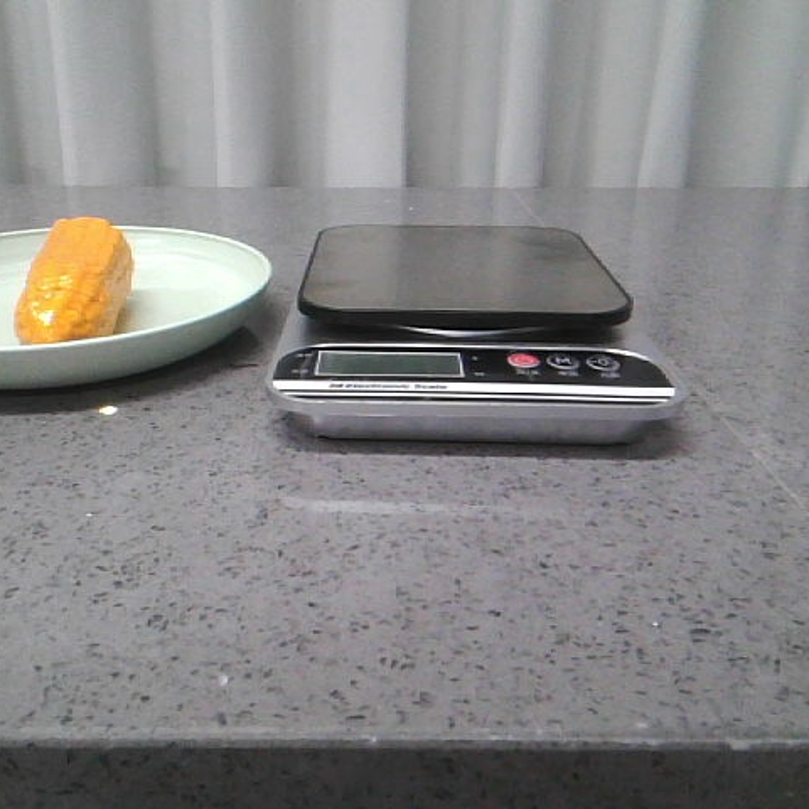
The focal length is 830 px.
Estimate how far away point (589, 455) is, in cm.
28.9
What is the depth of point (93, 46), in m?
0.728
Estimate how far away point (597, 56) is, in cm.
78.9
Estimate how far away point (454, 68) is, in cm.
80.0
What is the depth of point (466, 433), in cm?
28.7
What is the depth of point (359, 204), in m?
0.774
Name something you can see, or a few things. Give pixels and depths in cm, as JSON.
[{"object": "silver black kitchen scale", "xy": [464, 334], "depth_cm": 33.1}]
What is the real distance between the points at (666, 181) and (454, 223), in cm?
20.5
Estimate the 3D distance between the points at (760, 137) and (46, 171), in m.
0.706
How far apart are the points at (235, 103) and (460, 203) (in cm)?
24.3
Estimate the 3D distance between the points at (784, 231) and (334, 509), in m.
0.666
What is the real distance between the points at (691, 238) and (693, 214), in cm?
2.4
